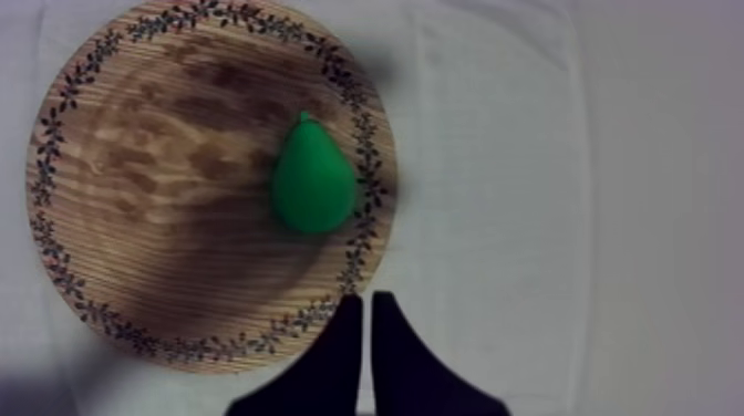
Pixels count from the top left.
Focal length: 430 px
Could you tell me the width of the pear at x=313, y=180?
Answer:
That'd be about 59 mm.
Find the distance between the pear at x=313, y=180 and the camera.
Answer:
Approximately 289 mm.
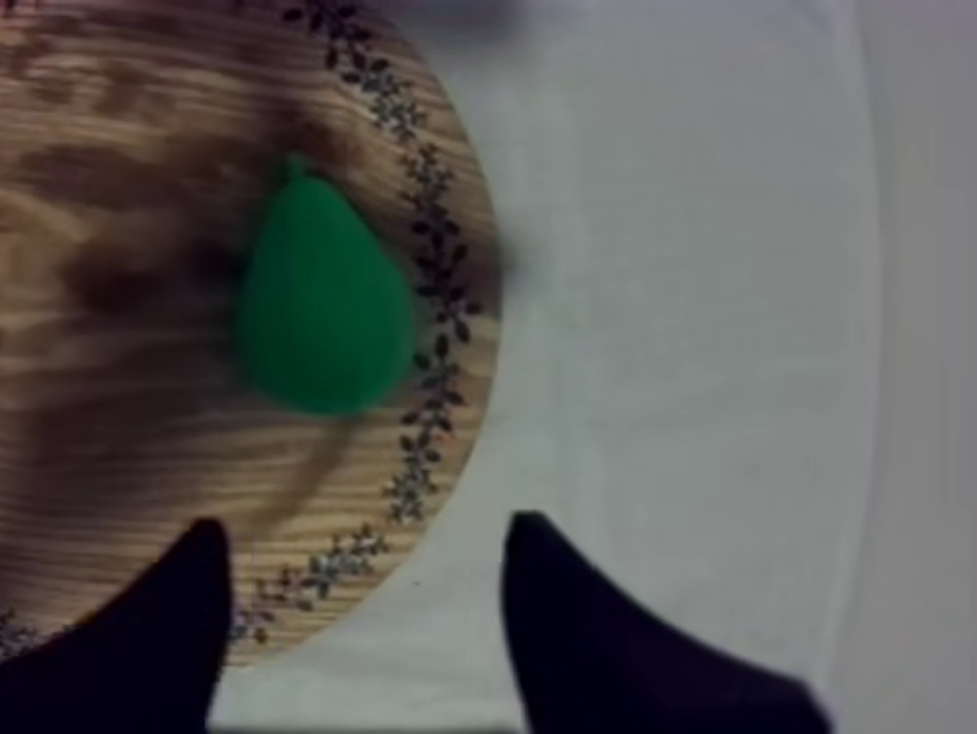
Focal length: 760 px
Find the distance between the pear at x=324, y=309 and the camera.
Answer:
Approximately 238 mm.
